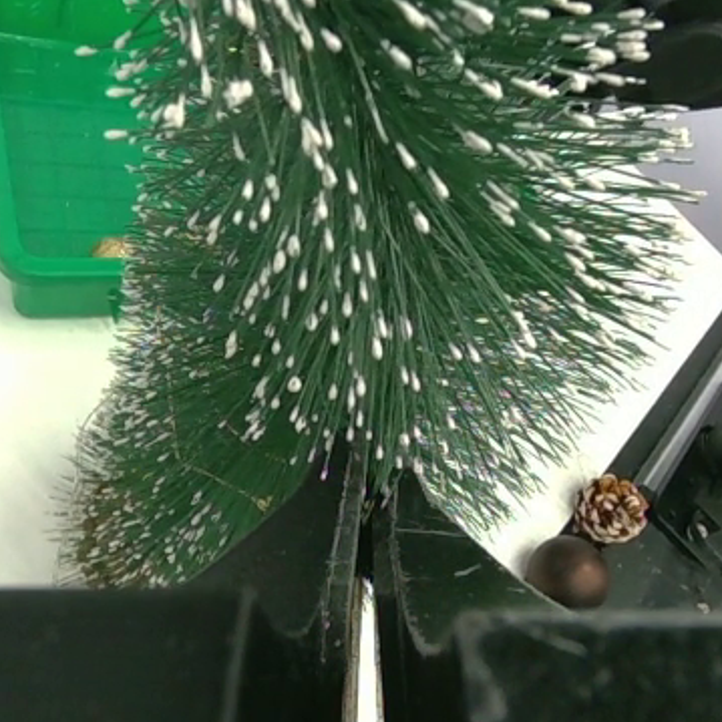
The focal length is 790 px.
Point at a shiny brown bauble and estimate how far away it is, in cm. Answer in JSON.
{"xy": [566, 566], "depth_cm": 45.4}
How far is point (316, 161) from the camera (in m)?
0.109
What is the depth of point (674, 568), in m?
0.531
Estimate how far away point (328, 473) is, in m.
0.118
